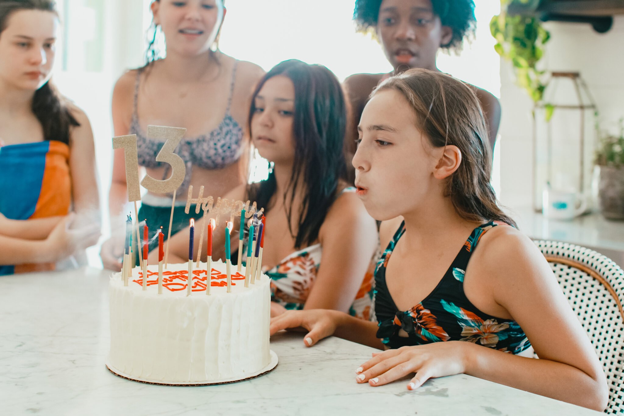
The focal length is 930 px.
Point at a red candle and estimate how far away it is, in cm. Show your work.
Pixel: (145, 241)
Endpoints: (145, 219), (145, 259)
Apparent size = 259 - 219 = 40 px
True size ~ 5.4 cm
Distance from the camera = focal length * true size / apparent size = 930 * 5.4 / 40 = 125.5 cm
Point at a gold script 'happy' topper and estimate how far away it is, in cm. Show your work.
Pixel: (219, 206)
Endpoints: (186, 201), (261, 212)
Apparent size = sqrt((261 - 186)**2 + (212 - 201)**2) = 76 px
True size ~ 10.6 cm
Distance from the camera = focal length * true size / apparent size = 930 * 10.6 / 76 = 129.7 cm
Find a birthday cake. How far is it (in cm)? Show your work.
Pixel: (189, 326)
Endpoints: (110, 325), (267, 326)
Apparent size = sqrt((267 - 110)**2 + (326 - 325)**2) = 157 px
True size ~ 20.0 cm
Distance from the camera = focal length * true size / apparent size = 930 * 20.0 / 157 = 118.5 cm
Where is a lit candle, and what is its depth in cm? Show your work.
Pixel: (190, 258)
Endpoints: (188, 295), (192, 218)
Apparent size = sqrt((192 - 188)**2 + (295 - 218)**2) = 77 px
True size ~ 9.7 cm
Distance from the camera = focal length * true size / apparent size = 930 * 9.7 / 77 = 117.2 cm
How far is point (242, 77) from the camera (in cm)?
183.9
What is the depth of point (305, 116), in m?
1.74
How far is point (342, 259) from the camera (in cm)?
165.0
